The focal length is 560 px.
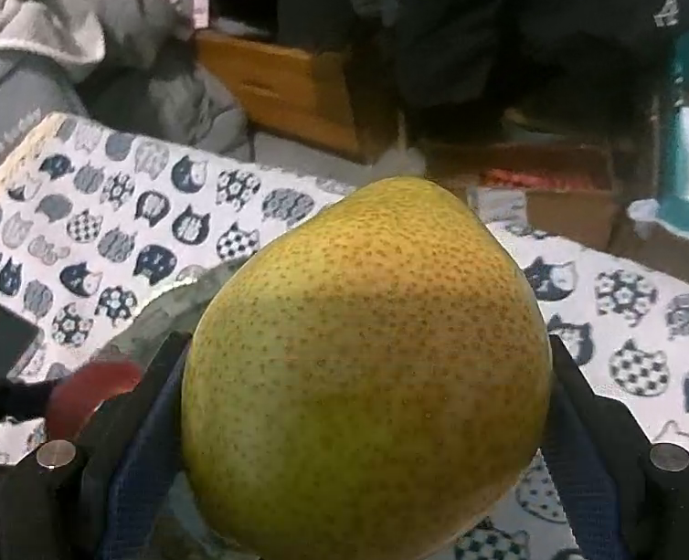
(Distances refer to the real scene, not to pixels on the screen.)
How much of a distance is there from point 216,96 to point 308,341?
954 mm

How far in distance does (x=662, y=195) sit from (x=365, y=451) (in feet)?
1.522

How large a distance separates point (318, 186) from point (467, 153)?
44.3 cm

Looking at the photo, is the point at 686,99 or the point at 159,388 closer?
the point at 159,388

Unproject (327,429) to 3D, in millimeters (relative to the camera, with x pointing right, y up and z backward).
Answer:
(-2, -21, -77)

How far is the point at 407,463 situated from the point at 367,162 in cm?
89.9

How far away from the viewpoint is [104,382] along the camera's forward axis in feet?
0.726

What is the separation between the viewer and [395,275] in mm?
85

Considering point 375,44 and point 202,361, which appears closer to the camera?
point 202,361

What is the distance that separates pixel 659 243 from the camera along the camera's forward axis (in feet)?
1.471

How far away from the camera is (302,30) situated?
62.6cm

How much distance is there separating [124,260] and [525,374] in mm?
433

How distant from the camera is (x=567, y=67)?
553 mm

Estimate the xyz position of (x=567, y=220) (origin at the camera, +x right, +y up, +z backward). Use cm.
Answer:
(28.3, 7.0, -67.5)

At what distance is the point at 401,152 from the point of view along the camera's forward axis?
95.0 cm

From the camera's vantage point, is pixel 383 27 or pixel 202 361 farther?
pixel 383 27

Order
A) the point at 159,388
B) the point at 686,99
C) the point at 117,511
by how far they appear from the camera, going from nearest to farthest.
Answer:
the point at 117,511 → the point at 159,388 → the point at 686,99

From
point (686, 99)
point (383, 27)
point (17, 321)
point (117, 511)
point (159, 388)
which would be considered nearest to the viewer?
point (117, 511)

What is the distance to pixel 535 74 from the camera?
0.598 metres

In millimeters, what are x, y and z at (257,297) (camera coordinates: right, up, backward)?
(-14, -3, -92)

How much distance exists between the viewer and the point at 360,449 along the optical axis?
0.077 meters

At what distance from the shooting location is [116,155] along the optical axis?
509 millimetres

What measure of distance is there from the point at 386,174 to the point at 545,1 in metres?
0.467
